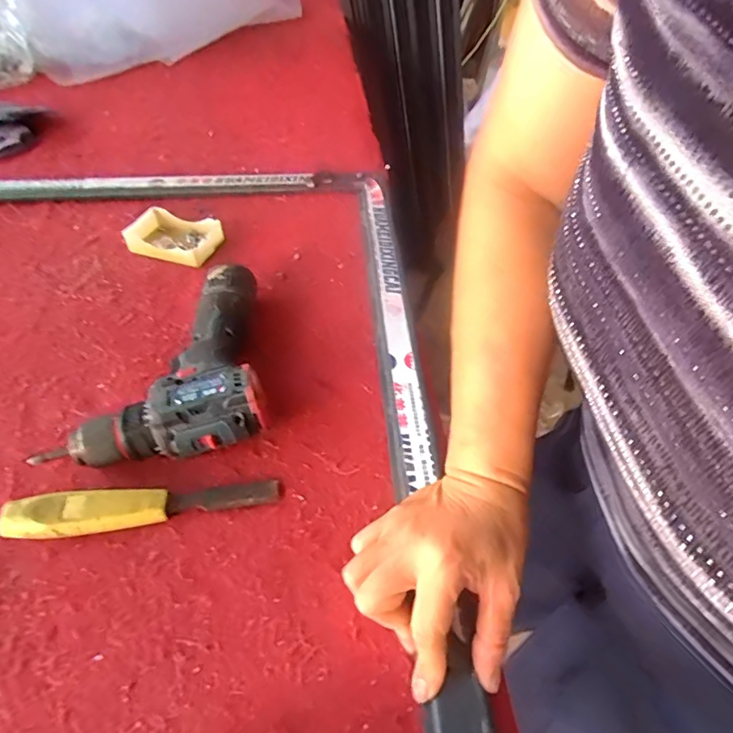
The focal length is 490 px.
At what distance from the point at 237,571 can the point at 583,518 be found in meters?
0.250

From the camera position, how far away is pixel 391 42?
134.7 cm

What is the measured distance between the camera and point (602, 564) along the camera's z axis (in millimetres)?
339

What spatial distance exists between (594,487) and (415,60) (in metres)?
1.429

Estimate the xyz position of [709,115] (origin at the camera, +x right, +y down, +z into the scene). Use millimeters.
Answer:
(102, -75, 146)

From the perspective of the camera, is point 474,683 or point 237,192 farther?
point 237,192

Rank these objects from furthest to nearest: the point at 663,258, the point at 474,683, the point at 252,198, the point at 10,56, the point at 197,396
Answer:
1. the point at 10,56
2. the point at 252,198
3. the point at 197,396
4. the point at 474,683
5. the point at 663,258

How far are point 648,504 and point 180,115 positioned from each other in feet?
3.057

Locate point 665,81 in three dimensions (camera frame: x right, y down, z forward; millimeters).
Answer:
(96, -92, 157)

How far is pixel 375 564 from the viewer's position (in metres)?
0.310

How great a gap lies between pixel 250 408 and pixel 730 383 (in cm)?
31.2

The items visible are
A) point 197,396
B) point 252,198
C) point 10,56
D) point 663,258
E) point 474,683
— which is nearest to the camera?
point 663,258

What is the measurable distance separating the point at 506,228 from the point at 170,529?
1.053 ft

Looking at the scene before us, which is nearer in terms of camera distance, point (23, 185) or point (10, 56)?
point (23, 185)

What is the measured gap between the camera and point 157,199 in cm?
67.7

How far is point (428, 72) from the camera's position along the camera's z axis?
1425mm

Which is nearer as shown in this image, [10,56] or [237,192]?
[237,192]

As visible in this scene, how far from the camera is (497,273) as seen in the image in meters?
0.320

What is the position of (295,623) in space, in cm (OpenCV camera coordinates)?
(-4.7, 17.0, 32.3)

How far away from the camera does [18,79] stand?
1025 mm

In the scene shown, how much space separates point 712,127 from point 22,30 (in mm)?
1364

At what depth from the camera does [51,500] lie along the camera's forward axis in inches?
14.08

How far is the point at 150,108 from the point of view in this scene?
0.860 meters
